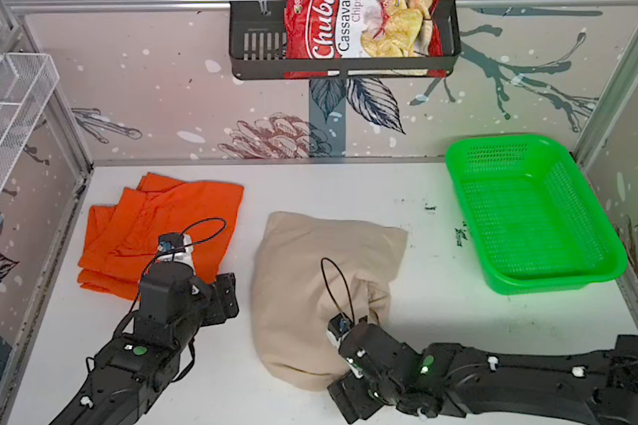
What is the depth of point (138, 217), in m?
1.10
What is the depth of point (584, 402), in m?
0.47
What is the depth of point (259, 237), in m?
1.09
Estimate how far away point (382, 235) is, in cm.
106.9
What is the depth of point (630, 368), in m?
0.50
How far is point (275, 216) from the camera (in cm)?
112.2
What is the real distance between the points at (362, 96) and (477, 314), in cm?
51.9
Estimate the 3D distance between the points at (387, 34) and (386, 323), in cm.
51.4
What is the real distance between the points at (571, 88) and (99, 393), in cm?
108.0
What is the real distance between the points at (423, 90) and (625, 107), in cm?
42.7
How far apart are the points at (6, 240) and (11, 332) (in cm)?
17.6
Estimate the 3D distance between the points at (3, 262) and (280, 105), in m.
0.64
